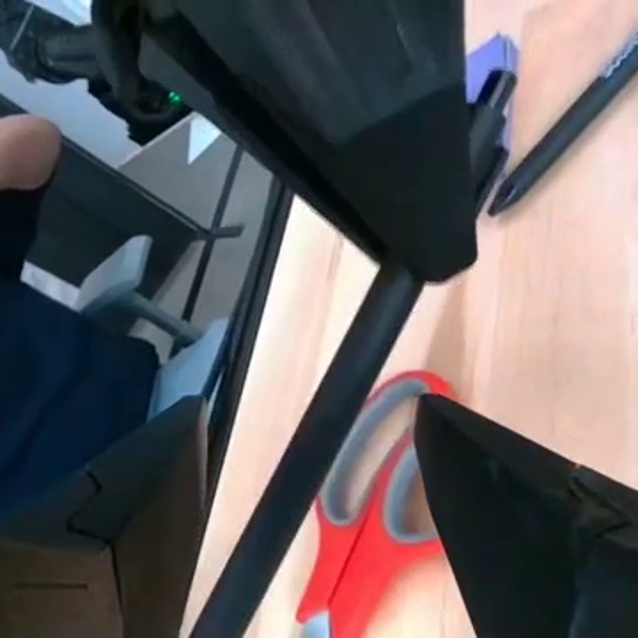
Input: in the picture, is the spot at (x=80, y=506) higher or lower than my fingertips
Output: lower
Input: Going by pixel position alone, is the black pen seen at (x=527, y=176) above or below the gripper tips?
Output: above
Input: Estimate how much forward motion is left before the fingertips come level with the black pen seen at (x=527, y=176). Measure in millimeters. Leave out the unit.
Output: 136
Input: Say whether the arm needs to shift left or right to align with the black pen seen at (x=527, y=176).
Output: right
